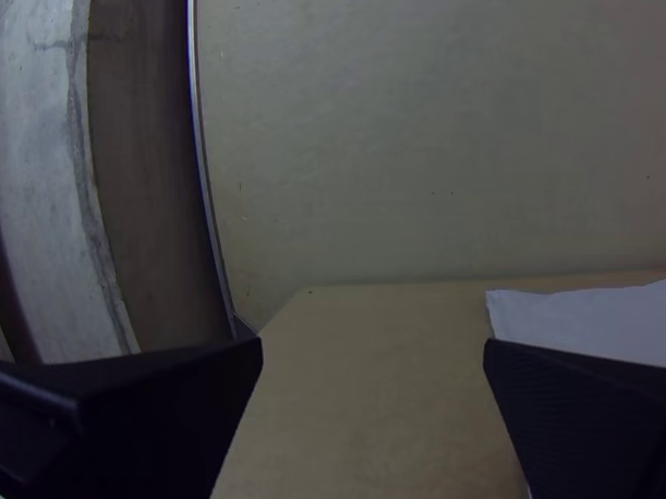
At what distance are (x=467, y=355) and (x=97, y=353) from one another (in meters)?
0.590

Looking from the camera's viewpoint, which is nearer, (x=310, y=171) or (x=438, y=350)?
(x=438, y=350)

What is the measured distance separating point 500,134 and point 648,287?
307mm

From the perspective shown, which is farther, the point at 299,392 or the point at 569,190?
the point at 569,190

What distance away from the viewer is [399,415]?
0.268 metres

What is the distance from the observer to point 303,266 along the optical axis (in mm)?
635

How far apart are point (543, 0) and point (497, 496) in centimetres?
61.6

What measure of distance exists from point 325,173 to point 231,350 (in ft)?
1.689

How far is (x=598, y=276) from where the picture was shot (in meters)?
0.464

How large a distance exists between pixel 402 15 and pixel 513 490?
1.918 ft

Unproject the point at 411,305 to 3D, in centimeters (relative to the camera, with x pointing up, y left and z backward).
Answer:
(-7.1, -9.8, -46.6)

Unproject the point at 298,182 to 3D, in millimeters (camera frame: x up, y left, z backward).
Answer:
(107, 57, -597)

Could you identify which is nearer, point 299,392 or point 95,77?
point 299,392

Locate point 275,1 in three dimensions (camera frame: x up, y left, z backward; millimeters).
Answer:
(407, 106, -520)

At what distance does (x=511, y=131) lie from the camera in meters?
0.483

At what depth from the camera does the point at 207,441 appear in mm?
73

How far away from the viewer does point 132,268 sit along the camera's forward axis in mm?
530

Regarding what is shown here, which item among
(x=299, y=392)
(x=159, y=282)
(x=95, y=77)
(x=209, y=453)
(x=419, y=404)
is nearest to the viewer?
(x=209, y=453)

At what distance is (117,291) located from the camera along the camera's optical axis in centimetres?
50.1

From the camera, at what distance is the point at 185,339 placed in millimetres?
641

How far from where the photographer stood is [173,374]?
6.4 cm

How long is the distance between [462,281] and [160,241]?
49.6cm

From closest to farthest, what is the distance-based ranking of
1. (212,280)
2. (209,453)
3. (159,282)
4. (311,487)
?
(209,453) < (311,487) < (159,282) < (212,280)
